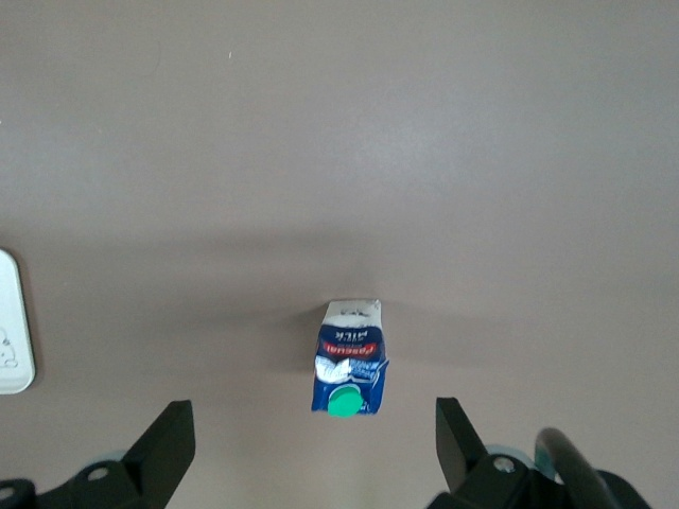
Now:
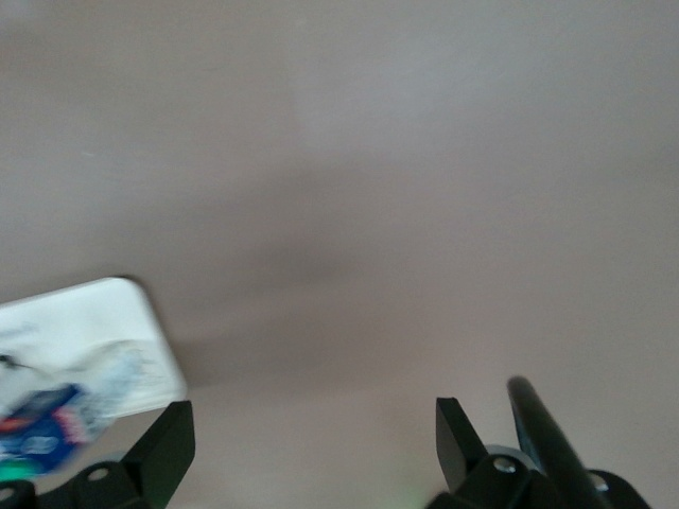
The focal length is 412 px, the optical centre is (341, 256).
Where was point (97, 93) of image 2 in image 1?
[23, 69]
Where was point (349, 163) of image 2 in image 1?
[248, 189]
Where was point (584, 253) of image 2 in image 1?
[451, 321]
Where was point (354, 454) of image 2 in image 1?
[201, 484]
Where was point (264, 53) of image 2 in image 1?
[190, 73]
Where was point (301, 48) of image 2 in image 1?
[225, 76]
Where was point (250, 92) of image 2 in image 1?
[170, 104]
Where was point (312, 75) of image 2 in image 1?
[230, 103]
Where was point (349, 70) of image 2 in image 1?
[264, 106]
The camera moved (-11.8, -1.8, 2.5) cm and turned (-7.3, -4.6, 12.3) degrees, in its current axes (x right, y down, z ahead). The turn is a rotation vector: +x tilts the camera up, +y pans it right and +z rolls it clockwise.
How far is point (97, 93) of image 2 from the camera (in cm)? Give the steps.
Same point in image 1: (23, 69)
Lens distortion: small
Without the rotation = (23, 69) rotated by (7.3, 4.6, -12.3) degrees = (20, 86)
Parallax in x = 20 - 97 = -77 px
Pixels from centre = 20 - 341 = -321 px
Depth = (focal length · move right - pixels from centre · move ahead) / parallax = (412 · (-11.8) - (-321) · 2.5) / (-77) = (-4861.6 - (-802.5)) / (-77) = -4059.1 / (-77) = 52.7 cm
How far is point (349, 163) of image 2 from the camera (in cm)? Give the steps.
Same point in image 1: (248, 189)
Lens distortion: small
Without the rotation = (248, 189) rotated by (7.3, 4.6, -12.3) degrees = (262, 154)
Parallax in x = 262 - 349 = -87 px
Pixels from centre = 262 - 341 = -79 px
Depth = (focal length · move right - pixels from centre · move ahead) / parallax = (412 · (-11.8) - (-79) · 2.5) / (-87) = (-4861.6 - (-197.5)) / (-87) = -4664.1 / (-87) = 53.6 cm
